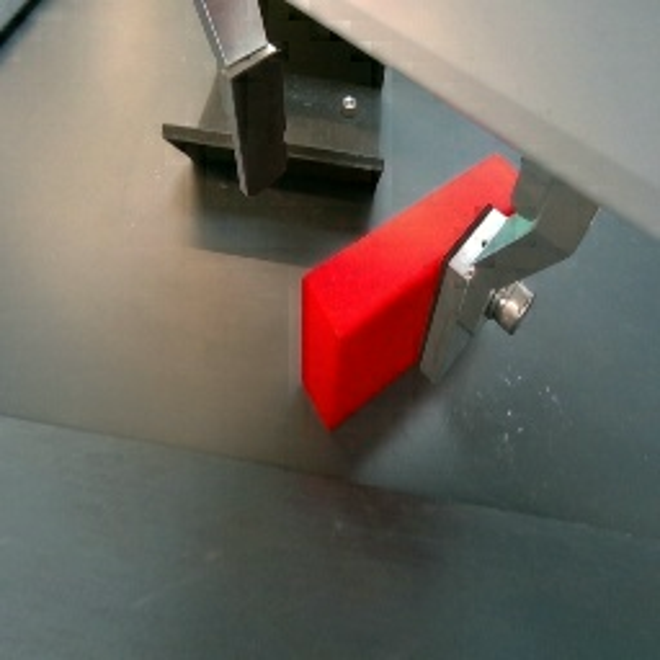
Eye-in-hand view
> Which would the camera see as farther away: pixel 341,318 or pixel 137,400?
pixel 137,400
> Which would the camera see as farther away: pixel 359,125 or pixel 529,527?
pixel 359,125
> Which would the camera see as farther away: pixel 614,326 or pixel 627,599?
pixel 614,326
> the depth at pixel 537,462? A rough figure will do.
0.18 metres
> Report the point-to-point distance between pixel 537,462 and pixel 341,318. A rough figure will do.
0.12 metres
